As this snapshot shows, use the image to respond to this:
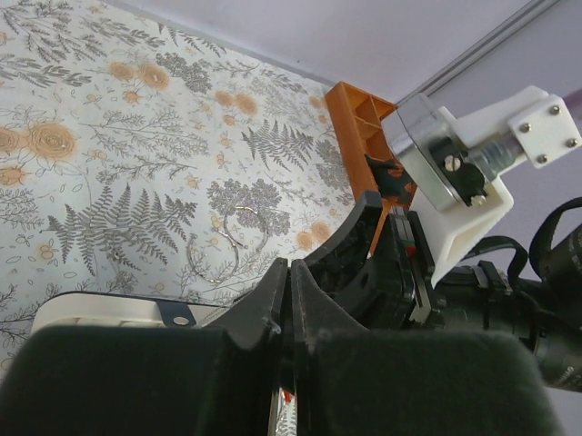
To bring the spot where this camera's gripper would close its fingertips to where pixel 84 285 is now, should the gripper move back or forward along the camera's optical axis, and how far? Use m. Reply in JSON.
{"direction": "forward", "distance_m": 0.181}

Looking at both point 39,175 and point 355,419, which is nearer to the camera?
point 355,419

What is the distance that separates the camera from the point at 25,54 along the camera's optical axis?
383 mm

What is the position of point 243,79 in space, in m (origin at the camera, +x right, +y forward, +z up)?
(-0.083, 0.588, 0.240)

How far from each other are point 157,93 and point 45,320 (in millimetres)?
352

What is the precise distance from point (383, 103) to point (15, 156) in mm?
662

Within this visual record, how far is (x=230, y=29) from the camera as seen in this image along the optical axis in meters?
0.604

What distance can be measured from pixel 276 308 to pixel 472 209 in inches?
3.85

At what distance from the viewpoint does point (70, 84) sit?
1.311 feet

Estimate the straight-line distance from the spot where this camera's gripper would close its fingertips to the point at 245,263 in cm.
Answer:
30.7

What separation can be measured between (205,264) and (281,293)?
1.065ft

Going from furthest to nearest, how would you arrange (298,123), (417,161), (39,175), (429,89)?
(429,89), (298,123), (39,175), (417,161)

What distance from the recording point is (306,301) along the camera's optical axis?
0.098 meters

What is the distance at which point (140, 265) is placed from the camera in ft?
1.212

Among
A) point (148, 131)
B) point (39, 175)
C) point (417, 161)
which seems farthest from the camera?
point (148, 131)

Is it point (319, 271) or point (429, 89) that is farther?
point (429, 89)

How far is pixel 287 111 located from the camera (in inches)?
24.73

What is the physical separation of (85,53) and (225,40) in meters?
0.248

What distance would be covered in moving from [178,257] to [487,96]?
0.764 meters

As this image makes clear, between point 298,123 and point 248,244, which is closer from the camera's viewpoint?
point 248,244

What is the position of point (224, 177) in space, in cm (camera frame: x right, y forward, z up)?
(-9.4, 48.2, 6.2)

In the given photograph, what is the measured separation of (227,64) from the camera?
0.579 meters

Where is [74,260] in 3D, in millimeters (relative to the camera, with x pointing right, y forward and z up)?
(-208, 334, -36)

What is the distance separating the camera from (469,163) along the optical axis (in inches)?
5.25

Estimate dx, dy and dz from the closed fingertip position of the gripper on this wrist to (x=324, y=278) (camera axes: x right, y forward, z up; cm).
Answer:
(2.3, 6.4, -1.5)

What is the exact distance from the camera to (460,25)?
0.730 m

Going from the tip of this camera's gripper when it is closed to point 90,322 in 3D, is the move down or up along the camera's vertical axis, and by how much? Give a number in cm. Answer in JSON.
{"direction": "down", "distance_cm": 4.3}
